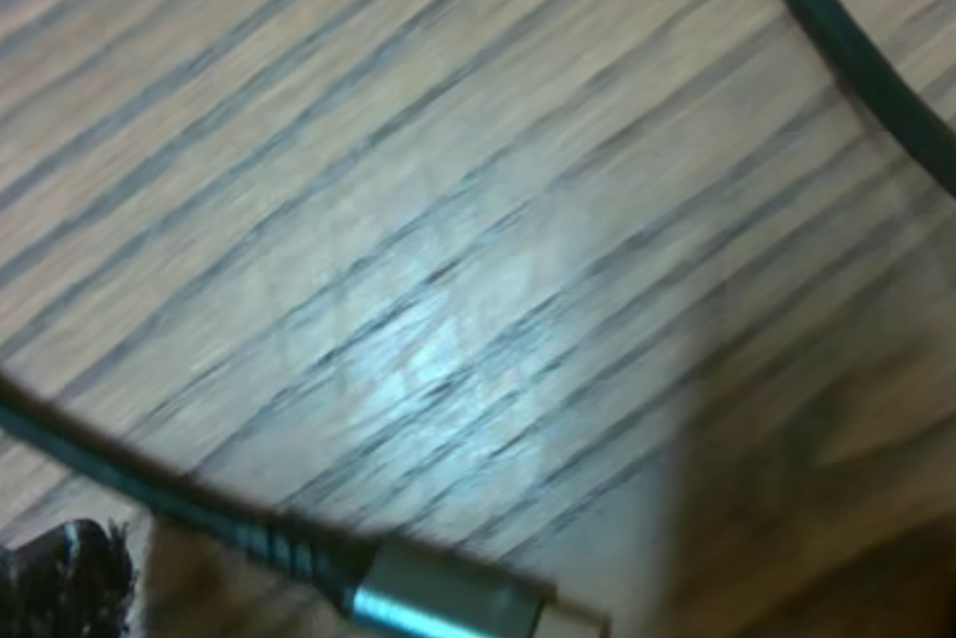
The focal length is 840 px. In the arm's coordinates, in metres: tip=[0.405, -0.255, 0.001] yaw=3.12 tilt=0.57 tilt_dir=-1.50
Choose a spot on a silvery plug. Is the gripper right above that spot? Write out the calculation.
Silvery plug: at (487, 626)
Spot straight below the gripper: (555, 554)
Offset right in the picture ~ -0.008 m
Offset up in the picture ~ -0.007 m
Picture right, in the arm's axes = (cos(yaw), sin(yaw)) = (cos(3.12), sin(3.12)) = (-1.000, 0.022)
Picture up, in the arm's axes = (-sin(yaw), cos(yaw)) = (-0.022, -1.000)
Move = offset right * picture right + offset up * picture up = -0.008 * (-1.000, 0.022) + (-0.007) * (-0.022, -1.000) = (0.008, 0.007) m
Goal = tip + move = (0.405, -0.255) + (0.008, 0.007) = (0.413, -0.248) m
Distance to move = sqrt(0.008**2 + 0.007**2) = 0.011 m
Lined up (within 0.02 m)? 0.011 < 0.02, so yes
